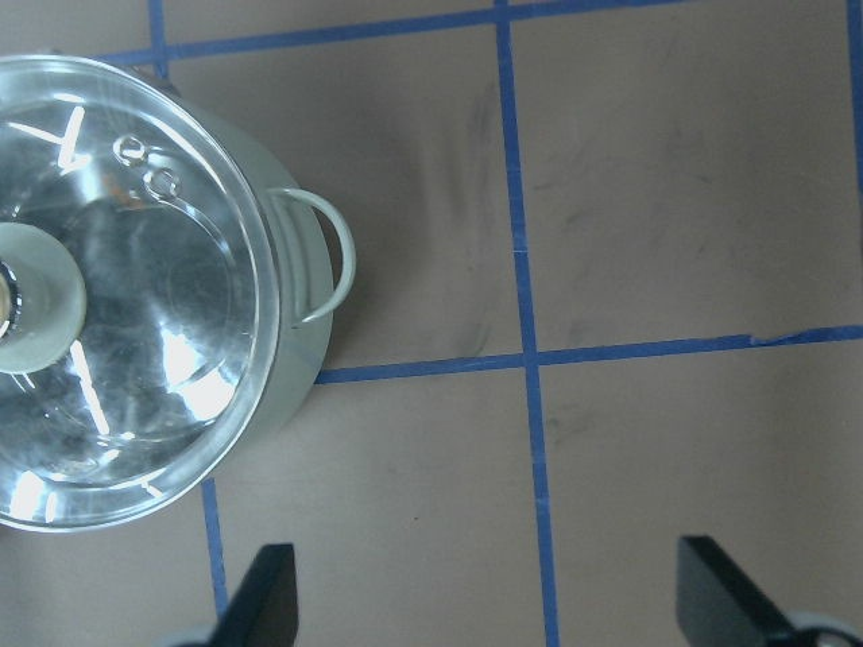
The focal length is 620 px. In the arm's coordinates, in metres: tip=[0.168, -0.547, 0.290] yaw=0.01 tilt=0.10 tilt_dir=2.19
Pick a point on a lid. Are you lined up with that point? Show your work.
Lid: at (136, 309)
Spot straight below the gripper: (475, 400)
Offset right in the image ≈ -0.188 m
Offset up in the image ≈ 0.067 m
Image right, in the arm's axes = (cos(yaw), sin(yaw)) = (cos(0.01), sin(0.01)) = (1.000, 0.010)
Image up, in the arm's axes = (-sin(yaw), cos(yaw)) = (-0.010, 1.000)
Move = offset right * image right + offset up * image up = -0.188 * (1.000, 0.010) + 0.067 * (-0.010, 1.000) = (-0.189, 0.065) m
New position = tip + move = (0.168, -0.547) + (-0.189, 0.065) = (-0.021, -0.482) m
Distance to move = sqrt((-0.189)^2 + 0.065^2) = 0.200 m
Lined up (within 0.02 m)? 0.200 >= 0.02, so no
